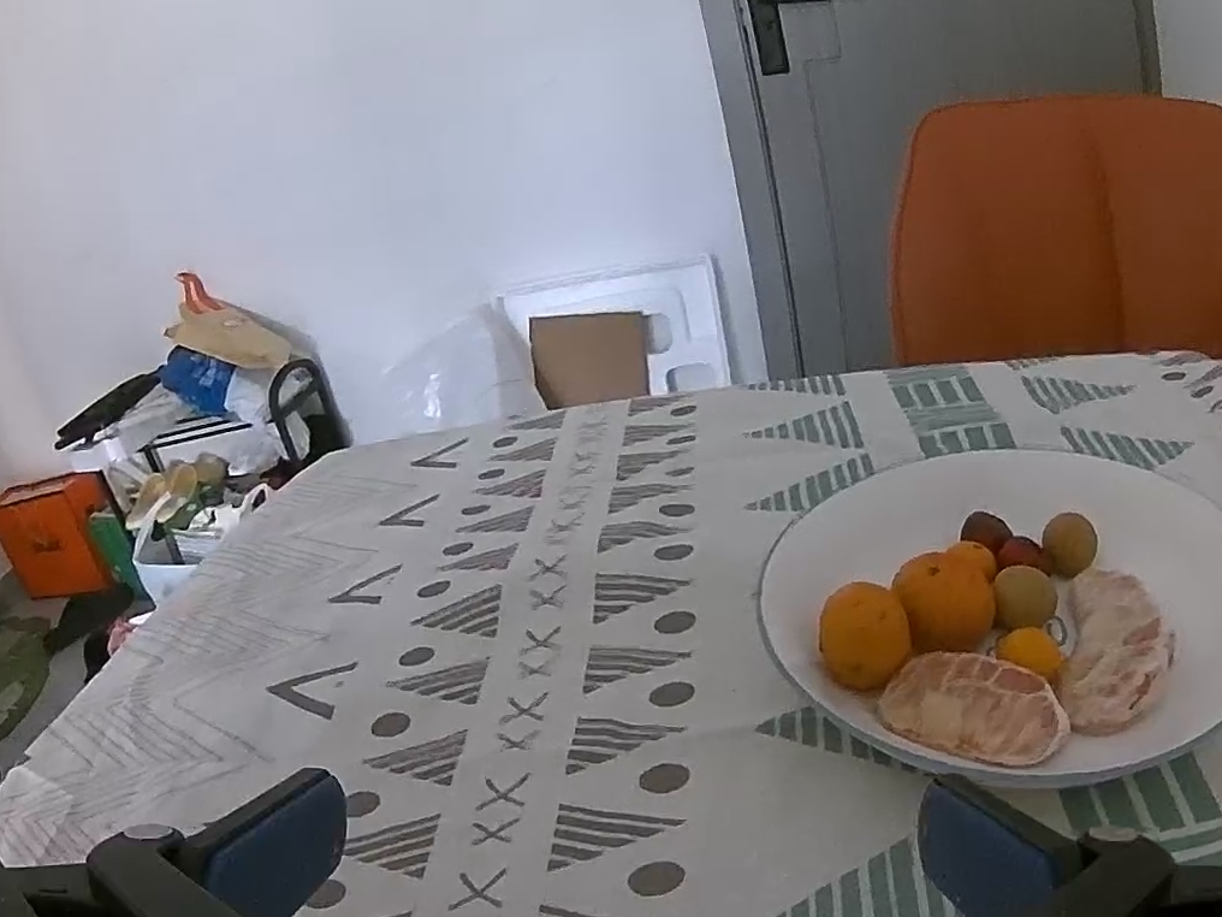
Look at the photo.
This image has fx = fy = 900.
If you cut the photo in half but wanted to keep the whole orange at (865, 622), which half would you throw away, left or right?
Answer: left
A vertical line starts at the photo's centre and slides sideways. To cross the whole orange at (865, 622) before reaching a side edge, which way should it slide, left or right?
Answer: right
